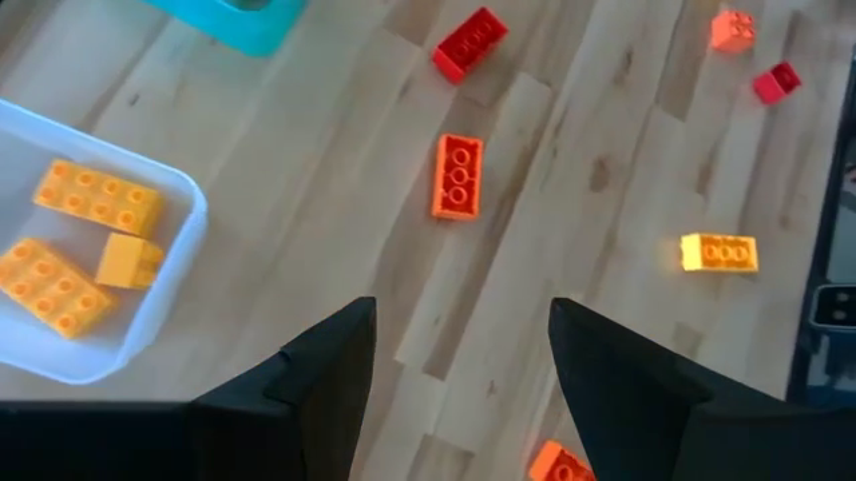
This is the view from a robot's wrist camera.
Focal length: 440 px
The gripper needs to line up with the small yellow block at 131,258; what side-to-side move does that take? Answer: About 19.9 centimetres left, I think.
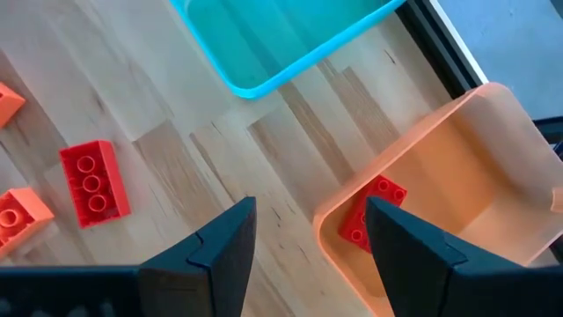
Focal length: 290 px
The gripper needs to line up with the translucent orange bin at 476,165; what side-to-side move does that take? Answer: About 17.5 centimetres right, I think.
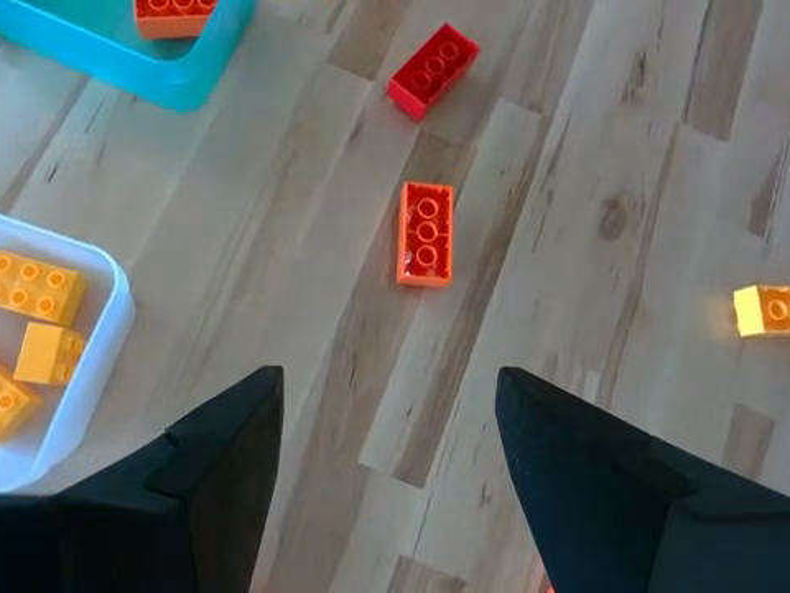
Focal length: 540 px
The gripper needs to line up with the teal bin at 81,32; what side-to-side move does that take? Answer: About 16.6 centimetres left, I think.
